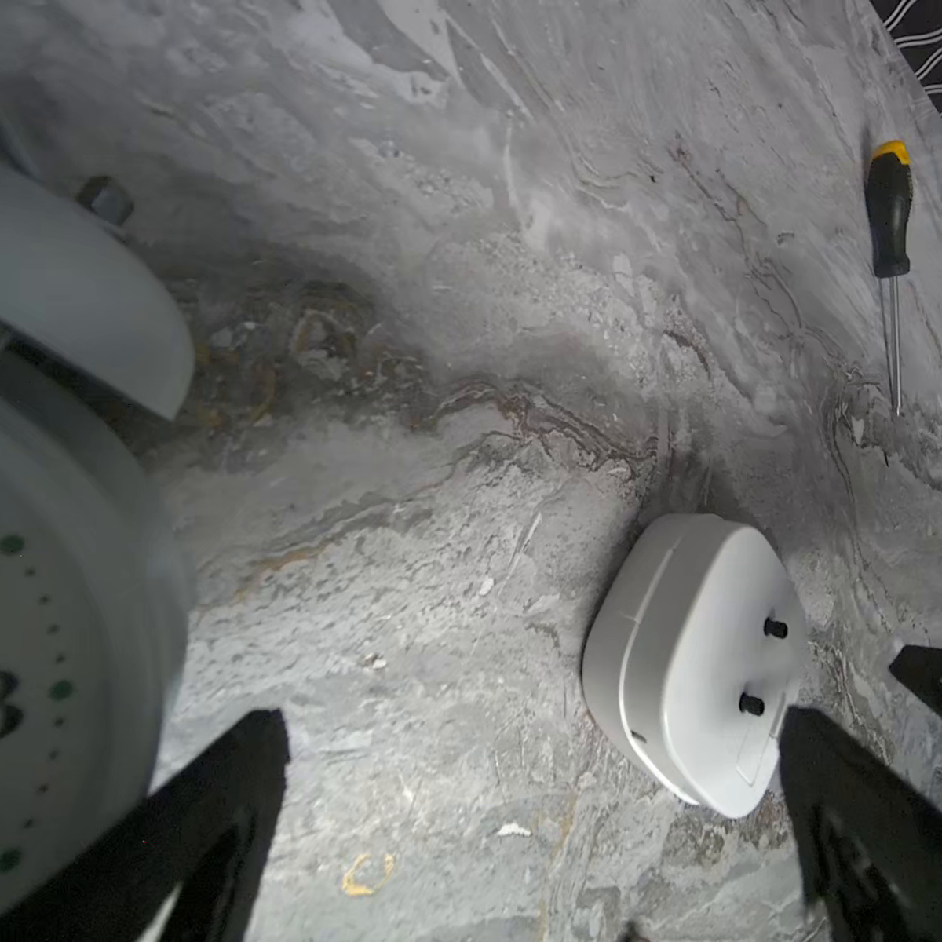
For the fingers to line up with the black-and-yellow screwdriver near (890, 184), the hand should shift 251 millimeters to the right.
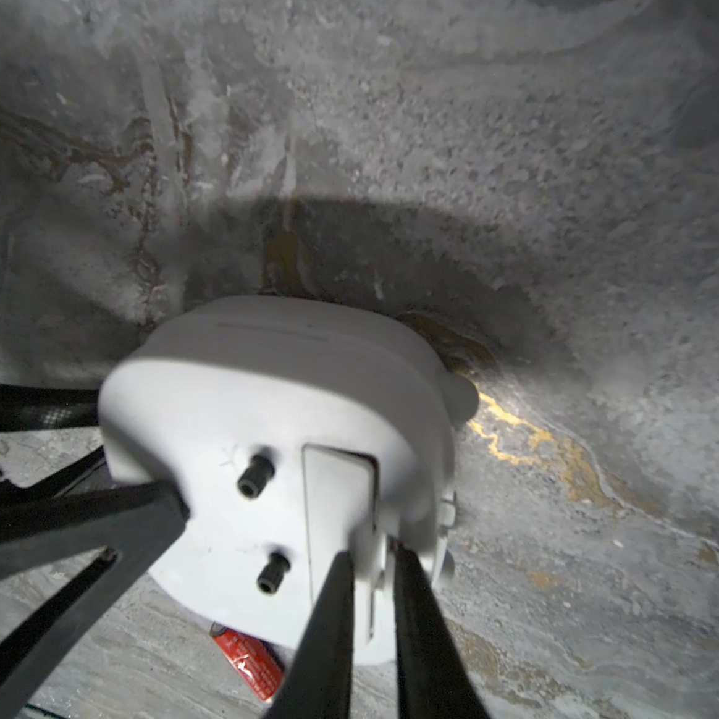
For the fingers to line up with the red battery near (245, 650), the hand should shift 60 millimeters to the left.
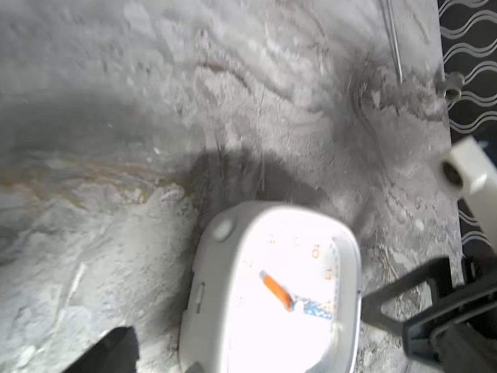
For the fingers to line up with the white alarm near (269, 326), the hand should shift 11 millimeters to the left.
